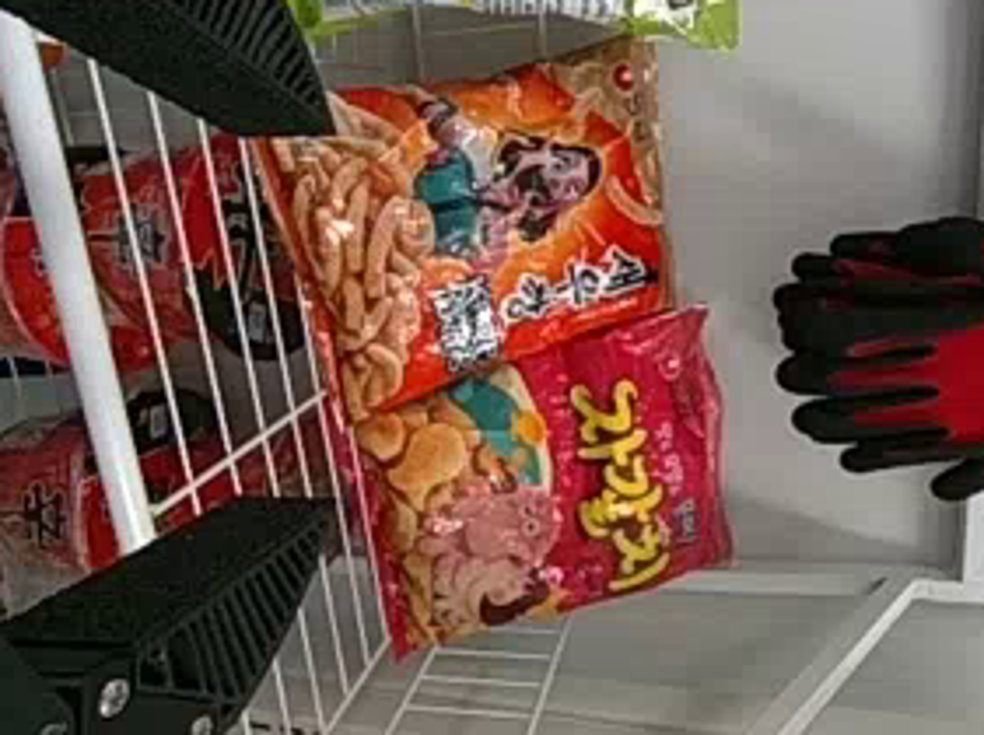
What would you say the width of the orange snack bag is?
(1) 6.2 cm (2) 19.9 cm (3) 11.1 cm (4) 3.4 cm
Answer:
2
